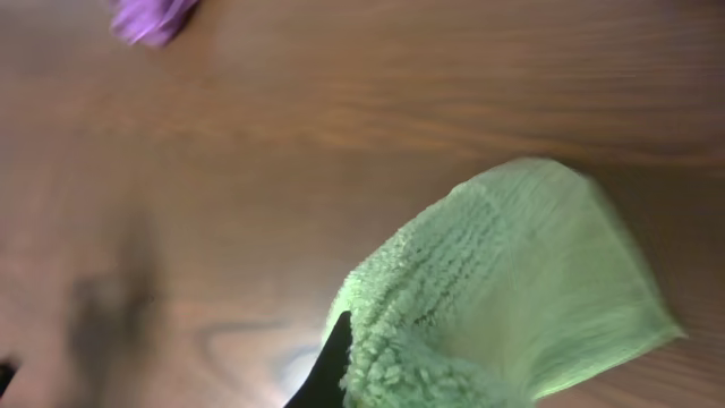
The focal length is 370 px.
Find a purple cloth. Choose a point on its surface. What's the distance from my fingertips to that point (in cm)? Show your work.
Where the fingertips would meet: pixel (358, 337), depth ≈ 9.5 cm
Purple cloth: pixel (150, 20), depth ≈ 47.5 cm
Ahead = object depth - fingertip depth = 47.5 - 9.5 = 38.0 cm
Right of the fingertips ≈ -27.3 cm
Down from the fingertips ≈ -27.2 cm
Total distance = sqrt(ahead^2 + right^2 + down^2) = sqrt(38.0^2 + (-27.3)^2 + (-27.2)^2) = 54.1 cm
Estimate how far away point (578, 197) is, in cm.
28.3
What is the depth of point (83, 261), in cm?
46.0
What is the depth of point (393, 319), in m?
0.085
